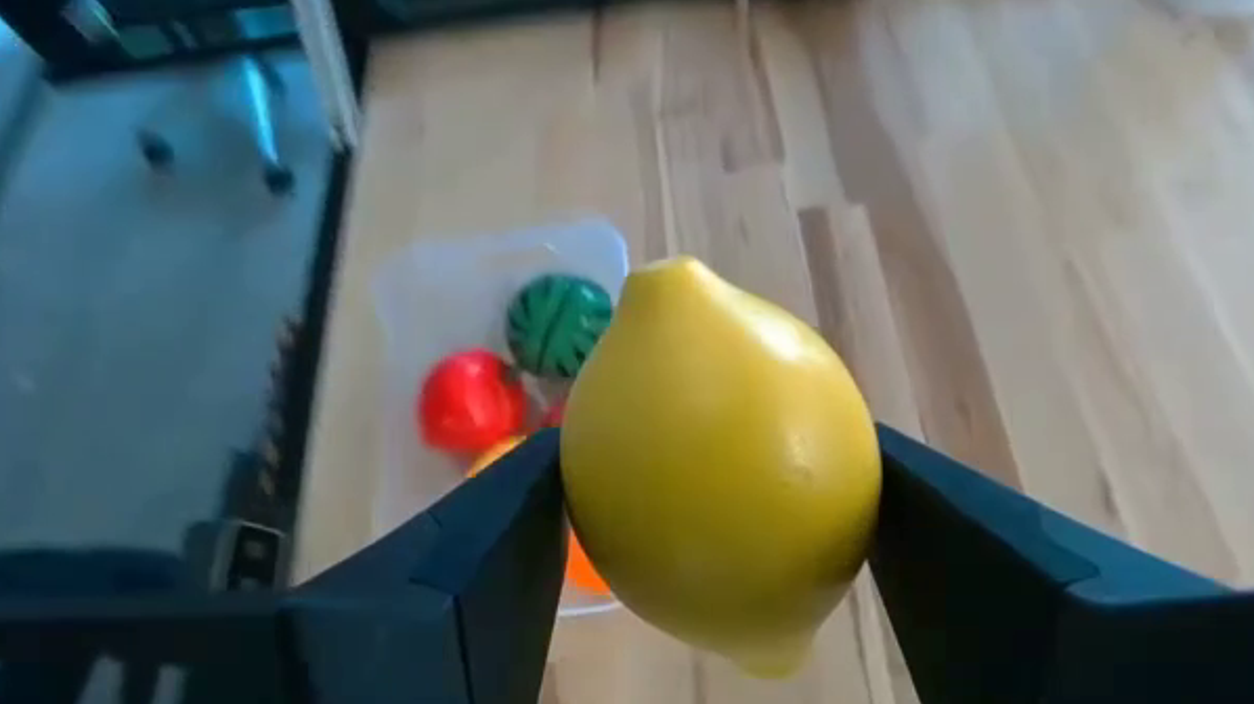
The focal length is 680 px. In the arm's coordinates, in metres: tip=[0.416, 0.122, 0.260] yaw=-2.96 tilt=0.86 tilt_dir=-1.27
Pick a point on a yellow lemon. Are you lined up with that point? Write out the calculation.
Yellow lemon: pixel (720, 459)
Spot straight below the gripper: (716, 452)
Offset right in the picture: about 0.001 m
Offset up in the picture: about -0.010 m
Picture right, in the arm's axes = (cos(yaw), sin(yaw)) = (cos(-2.96), sin(-2.96)) = (-0.984, -0.181)
Picture up, in the arm's axes = (-sin(yaw), cos(yaw)) = (0.181, -0.984)
Move = offset right * picture right + offset up * picture up = 0.001 * (-0.984, -0.181) + (-0.010) * (0.181, -0.984) = (-0.003, 0.010) m
Goal = tip + move = (0.416, 0.122) + (-0.003, 0.010) = (0.413, 0.132) m
Distance to move = sqrt((-0.003)^2 + 0.010^2) = 0.010 m
Lined up (within 0.02 m)? 0.010 < 0.02, so yes
